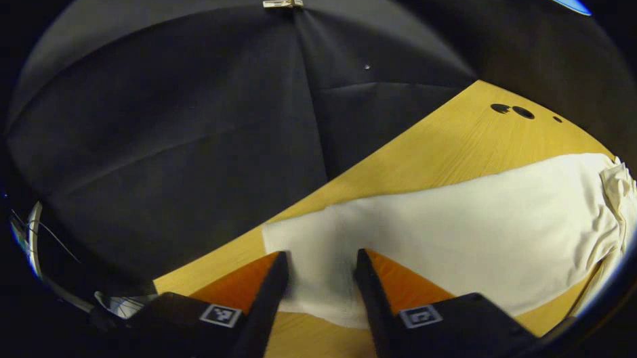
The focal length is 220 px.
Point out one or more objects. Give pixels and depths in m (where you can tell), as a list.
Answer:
- black cloth wall (196, 119): 0.410 m
- tabletop (513, 110)

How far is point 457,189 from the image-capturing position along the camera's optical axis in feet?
0.56

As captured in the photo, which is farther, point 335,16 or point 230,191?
point 230,191

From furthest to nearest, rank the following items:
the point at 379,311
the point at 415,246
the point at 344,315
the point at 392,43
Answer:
the point at 392,43, the point at 415,246, the point at 344,315, the point at 379,311

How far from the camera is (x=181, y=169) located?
0.45 metres

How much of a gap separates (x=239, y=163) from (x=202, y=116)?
0.523 feet

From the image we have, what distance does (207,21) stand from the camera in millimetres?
278

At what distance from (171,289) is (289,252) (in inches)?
4.72

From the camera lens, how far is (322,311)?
12.0cm

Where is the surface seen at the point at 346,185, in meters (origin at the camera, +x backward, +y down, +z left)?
(-0.201, 0.007, -0.026)

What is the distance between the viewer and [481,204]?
0.514 ft

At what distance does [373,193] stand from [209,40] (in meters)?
0.45

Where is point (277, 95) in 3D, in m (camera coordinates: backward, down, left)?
(-0.457, -0.218, 0.096)

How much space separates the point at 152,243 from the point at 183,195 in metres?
0.24

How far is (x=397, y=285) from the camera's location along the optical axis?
0.10 metres

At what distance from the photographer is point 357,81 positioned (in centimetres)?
49.2

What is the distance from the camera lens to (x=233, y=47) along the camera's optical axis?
350 mm

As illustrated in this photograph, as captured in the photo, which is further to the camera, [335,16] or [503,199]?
[335,16]
